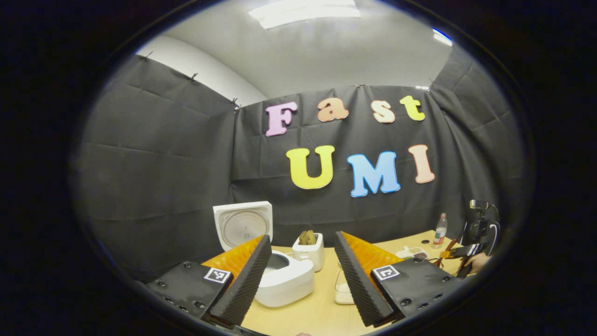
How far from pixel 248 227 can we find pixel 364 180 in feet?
2.550

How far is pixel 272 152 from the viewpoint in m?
1.182

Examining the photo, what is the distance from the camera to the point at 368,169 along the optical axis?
3.041 feet

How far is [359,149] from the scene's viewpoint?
96.8 cm

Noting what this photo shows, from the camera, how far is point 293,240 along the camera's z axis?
98.7 cm

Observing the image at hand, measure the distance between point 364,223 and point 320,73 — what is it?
269.6cm

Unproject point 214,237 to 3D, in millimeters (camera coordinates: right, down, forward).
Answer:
(-642, 591, 899)

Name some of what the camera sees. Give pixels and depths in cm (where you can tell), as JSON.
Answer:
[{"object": "cooker", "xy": [284, 280], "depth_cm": 30.5}, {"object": "box", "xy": [343, 292]}]

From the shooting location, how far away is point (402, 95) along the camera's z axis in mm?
910

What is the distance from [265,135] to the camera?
1247 millimetres

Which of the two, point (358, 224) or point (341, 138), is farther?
point (341, 138)

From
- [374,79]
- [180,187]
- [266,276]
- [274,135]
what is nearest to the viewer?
[266,276]

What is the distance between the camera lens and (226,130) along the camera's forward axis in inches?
50.20

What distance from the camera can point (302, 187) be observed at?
1043 millimetres

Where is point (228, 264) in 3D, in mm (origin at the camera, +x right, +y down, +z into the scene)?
(-51, 79, 79)

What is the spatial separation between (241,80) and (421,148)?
304.6 centimetres

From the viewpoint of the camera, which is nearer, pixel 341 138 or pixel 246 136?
pixel 341 138

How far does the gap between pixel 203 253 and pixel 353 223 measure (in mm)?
1093
